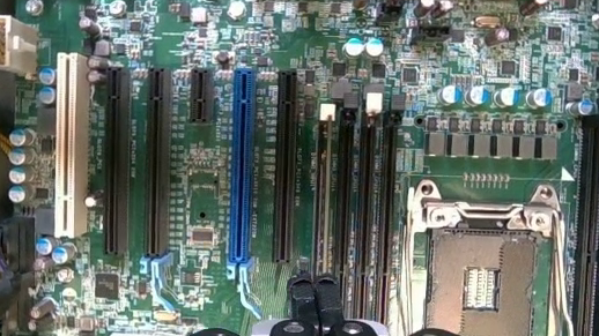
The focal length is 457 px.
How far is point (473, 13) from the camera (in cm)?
21.5
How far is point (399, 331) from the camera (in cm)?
22.0
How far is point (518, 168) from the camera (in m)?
0.216
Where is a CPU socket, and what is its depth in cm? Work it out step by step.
Position in the image: (482, 280)
Opposite edges: (401, 270), (564, 277)
Size in pixels = sqrt((564 - 401)**2 + (277 - 270)**2) = 163 px
True size ~ 7.6 cm
Depth = focal length * true size / size in pixels = 457 * 7.6 / 163 = 21.3 cm
